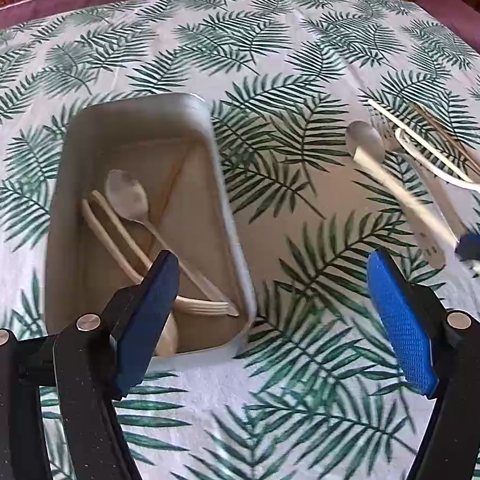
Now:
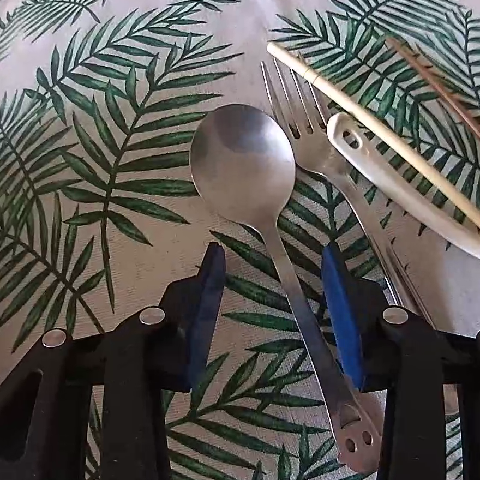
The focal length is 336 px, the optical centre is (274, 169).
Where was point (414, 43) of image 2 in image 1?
[422, 107]
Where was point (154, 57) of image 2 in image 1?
[304, 99]
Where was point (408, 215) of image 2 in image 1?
[429, 170]
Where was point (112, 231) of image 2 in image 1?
[308, 167]
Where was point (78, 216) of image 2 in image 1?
[288, 160]
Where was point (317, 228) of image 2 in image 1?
[395, 171]
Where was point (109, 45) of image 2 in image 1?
[273, 88]
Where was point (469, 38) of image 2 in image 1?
[450, 105]
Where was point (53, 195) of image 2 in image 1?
[267, 151]
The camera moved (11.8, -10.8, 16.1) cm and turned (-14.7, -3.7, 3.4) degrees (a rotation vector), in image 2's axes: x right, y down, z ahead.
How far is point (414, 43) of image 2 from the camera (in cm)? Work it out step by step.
Same point in image 1: (422, 107)
Lens distortion: too large to triangulate
Depth ≈ 18.7 cm
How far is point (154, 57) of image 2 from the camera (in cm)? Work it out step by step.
Same point in image 1: (304, 99)
Lens distortion: too large to triangulate
Depth ≈ 17.7 cm
